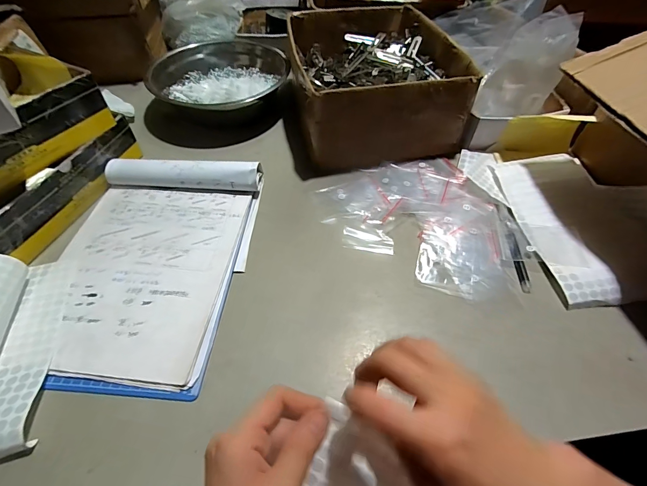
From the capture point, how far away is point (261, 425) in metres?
0.245

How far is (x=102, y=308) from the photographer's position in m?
0.382

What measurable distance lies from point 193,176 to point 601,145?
0.597 metres

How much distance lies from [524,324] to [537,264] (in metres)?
0.089

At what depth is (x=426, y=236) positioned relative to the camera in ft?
1.475

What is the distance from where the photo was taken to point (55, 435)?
30.7cm

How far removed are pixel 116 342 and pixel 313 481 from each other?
0.244 metres

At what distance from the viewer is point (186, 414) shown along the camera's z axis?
323mm

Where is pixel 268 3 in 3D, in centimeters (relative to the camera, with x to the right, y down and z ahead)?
(-13.6, -58.9, 83.9)

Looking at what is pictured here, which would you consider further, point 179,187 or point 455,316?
point 179,187

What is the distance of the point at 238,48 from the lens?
63.1 cm

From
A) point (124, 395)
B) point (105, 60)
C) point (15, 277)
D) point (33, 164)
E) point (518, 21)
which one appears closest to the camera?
point (124, 395)

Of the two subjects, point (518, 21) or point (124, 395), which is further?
point (518, 21)

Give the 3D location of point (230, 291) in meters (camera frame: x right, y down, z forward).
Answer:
(-0.110, 0.057, 0.403)

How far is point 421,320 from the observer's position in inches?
14.78

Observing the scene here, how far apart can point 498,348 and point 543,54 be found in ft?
1.333

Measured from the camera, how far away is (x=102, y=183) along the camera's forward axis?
48.4 centimetres

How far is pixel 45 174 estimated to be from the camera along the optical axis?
1.375 feet

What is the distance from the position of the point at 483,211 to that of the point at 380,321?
22.4 cm

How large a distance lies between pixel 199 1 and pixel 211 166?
483 mm

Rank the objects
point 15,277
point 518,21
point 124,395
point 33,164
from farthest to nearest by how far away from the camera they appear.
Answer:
point 518,21
point 33,164
point 15,277
point 124,395

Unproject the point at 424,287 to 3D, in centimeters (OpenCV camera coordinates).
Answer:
(12.0, 5.3, 40.5)

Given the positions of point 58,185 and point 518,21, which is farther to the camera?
point 518,21
